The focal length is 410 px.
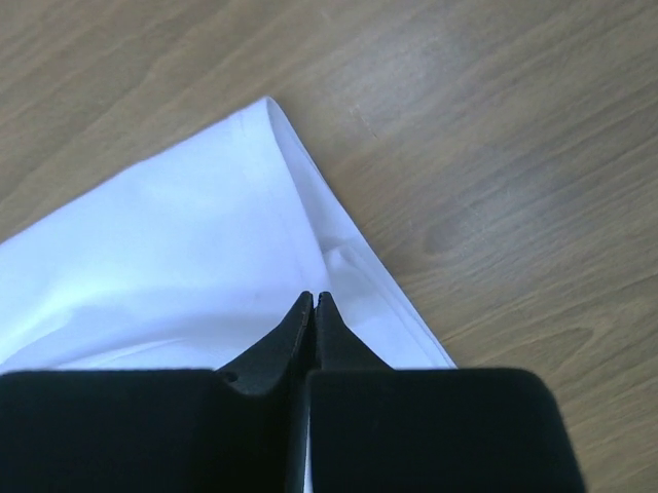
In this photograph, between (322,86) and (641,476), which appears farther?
(641,476)

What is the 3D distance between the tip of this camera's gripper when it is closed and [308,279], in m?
0.04

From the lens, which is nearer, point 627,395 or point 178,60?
point 178,60

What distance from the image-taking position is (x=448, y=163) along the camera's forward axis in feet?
0.58

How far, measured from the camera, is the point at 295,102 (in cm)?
17.3

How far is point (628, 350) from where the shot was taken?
0.19 meters

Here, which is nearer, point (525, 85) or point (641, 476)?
point (525, 85)

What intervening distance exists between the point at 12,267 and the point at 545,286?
0.833 feet

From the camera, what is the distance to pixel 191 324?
192 mm

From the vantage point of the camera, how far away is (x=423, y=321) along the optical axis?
19.1cm

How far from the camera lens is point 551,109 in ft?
0.55

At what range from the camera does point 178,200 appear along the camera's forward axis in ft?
0.60

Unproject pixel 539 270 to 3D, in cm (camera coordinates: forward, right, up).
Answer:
(18.4, 9.5, -1.0)

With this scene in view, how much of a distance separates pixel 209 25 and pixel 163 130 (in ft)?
0.16

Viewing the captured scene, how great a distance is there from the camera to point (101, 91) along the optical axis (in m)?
0.17

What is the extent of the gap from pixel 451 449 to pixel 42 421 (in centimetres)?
3.2

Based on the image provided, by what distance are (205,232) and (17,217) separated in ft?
0.30

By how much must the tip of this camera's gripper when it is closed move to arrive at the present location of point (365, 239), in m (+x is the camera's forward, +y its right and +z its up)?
(0.034, 0.021, 0.024)

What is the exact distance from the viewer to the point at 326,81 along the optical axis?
0.17 metres

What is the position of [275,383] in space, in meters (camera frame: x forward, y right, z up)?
(0.069, -0.010, -0.023)

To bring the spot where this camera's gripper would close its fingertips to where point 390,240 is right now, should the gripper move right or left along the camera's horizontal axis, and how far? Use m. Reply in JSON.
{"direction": "right", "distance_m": 0.033}

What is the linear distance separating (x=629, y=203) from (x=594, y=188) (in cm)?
1.7

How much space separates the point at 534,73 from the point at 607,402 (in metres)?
0.16

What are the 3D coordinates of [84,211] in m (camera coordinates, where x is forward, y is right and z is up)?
(0.187, -0.115, 0.018)

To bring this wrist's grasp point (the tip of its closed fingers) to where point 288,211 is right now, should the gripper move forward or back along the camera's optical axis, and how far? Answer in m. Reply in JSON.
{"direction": "forward", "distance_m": 0.030}
